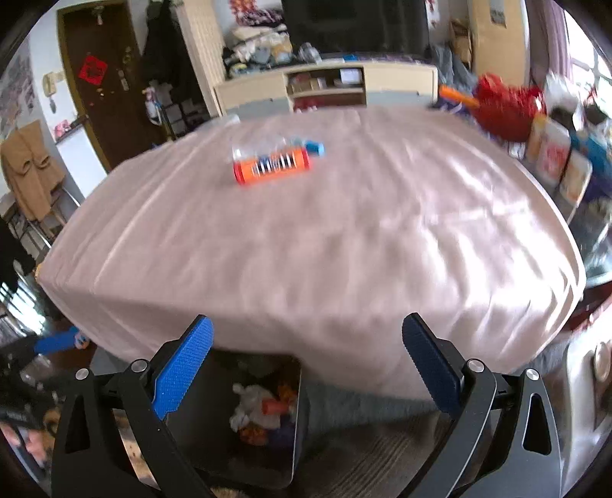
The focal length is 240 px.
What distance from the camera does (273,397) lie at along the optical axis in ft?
1.35

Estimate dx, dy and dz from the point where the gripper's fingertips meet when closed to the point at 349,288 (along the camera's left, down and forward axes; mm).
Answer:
(-32, -10, 41)

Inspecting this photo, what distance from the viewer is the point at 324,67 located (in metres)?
1.16

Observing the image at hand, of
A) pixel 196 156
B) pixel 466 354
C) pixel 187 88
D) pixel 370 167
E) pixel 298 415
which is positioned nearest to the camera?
pixel 466 354

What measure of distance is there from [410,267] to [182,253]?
22.0 centimetres

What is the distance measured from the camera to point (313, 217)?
22.9cm

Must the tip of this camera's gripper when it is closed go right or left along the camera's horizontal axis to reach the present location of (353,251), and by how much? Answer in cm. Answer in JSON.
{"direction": "right", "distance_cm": 3.9}

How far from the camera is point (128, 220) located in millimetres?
303

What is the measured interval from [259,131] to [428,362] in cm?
49.5

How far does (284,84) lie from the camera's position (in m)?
1.25

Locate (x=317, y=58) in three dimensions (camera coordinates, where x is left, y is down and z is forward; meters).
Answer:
(-0.086, -1.366, 1.246)

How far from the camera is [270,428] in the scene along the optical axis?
0.37 meters

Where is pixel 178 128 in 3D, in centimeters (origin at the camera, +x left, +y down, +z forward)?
(121.8, -119.1, 180.6)

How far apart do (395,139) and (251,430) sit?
60.8 centimetres

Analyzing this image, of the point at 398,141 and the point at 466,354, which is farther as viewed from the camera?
the point at 398,141

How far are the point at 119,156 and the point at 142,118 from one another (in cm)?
50.9

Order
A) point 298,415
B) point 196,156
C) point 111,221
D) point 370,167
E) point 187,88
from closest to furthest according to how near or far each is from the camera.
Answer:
1. point 298,415
2. point 370,167
3. point 111,221
4. point 196,156
5. point 187,88

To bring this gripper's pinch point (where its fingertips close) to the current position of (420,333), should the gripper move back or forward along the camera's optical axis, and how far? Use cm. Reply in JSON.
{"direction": "back", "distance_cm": 4.0}

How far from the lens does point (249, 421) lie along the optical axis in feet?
1.26

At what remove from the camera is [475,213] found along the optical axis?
0.20 metres

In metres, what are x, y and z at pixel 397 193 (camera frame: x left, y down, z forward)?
(-0.100, -0.063, 0.235)

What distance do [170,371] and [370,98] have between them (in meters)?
1.61

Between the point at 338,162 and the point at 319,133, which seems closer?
the point at 338,162

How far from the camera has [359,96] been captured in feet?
4.35

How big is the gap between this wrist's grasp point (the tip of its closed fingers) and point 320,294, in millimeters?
43

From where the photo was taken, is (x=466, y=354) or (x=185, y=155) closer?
(x=466, y=354)

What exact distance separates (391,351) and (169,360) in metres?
0.18
